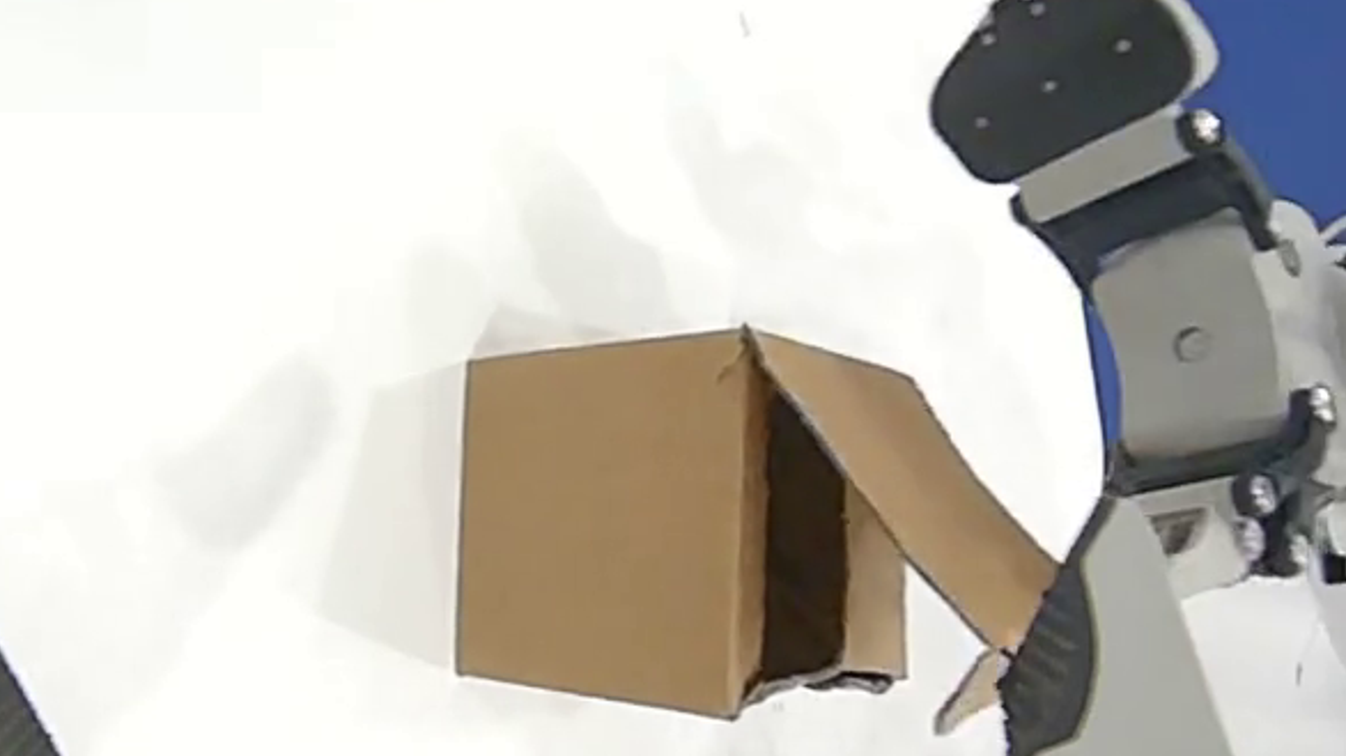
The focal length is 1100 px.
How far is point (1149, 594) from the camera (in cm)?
10.2
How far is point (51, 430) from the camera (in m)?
0.200
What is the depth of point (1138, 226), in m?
0.263
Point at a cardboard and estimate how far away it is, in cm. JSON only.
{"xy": [694, 522], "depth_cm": 23.4}
